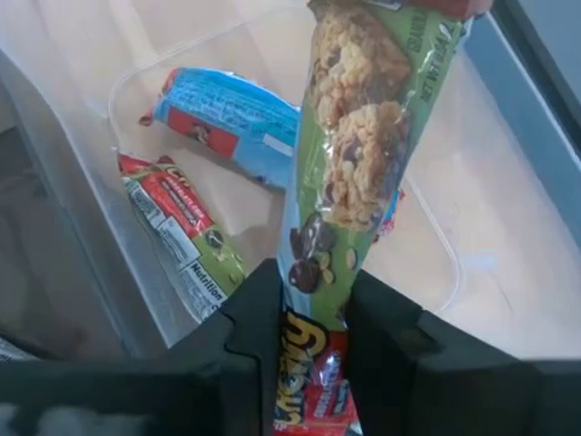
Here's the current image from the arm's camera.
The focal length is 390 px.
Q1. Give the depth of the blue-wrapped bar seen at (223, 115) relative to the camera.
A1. Approx. 0.164 m

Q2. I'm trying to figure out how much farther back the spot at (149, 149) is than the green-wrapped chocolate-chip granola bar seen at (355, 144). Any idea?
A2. Approx. 0.115 m

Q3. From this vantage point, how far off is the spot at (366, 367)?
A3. Approx. 0.080 m

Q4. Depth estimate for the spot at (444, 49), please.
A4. Approx. 0.068 m

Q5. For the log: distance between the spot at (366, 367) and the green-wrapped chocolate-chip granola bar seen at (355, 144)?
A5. Approx. 0.044 m

